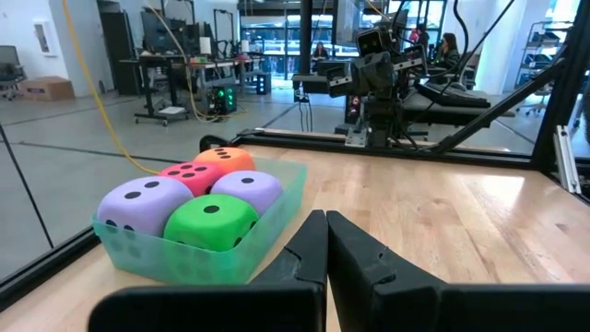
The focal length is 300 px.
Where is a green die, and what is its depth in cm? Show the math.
Location: (209, 224)
Opposite edges: (174, 211), (248, 230)
Apparent size = sqrt((248 - 174)^2 + (230 - 211)^2) = 76 px
Physical size ≈ 7.8 cm
Distance = focal length * physical size / apparent size = 300 * 7.8 / 76 = 30.8 cm
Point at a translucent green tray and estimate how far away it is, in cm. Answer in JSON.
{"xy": [175, 263], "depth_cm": 30.0}
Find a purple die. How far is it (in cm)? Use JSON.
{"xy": [253, 185], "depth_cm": 37.4}
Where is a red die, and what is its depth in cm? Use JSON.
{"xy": [197, 174], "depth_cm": 39.3}
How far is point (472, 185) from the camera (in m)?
0.59
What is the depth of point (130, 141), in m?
3.48
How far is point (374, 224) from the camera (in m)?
0.45
